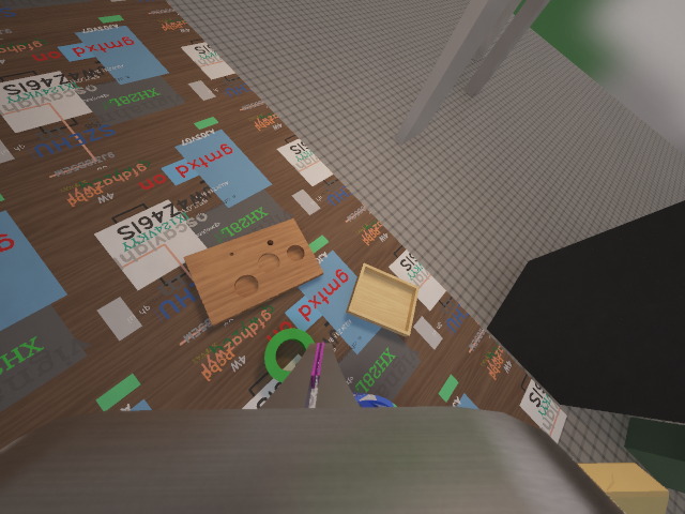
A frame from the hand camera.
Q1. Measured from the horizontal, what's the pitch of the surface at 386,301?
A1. 0 degrees

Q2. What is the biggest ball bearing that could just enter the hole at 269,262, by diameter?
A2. 25 mm

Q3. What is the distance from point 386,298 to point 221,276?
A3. 204 mm

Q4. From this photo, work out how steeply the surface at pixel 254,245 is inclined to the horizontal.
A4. 0 degrees

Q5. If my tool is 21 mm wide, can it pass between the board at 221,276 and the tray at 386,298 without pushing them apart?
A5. Yes

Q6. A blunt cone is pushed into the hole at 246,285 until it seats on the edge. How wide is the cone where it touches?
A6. 26 mm

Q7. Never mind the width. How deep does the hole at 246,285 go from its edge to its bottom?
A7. 6 mm

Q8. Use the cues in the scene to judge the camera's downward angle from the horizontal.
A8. 63 degrees

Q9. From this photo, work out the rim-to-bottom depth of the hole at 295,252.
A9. 9 mm

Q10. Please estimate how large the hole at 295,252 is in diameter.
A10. 22 mm

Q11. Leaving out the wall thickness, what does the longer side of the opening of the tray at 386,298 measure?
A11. 76 mm

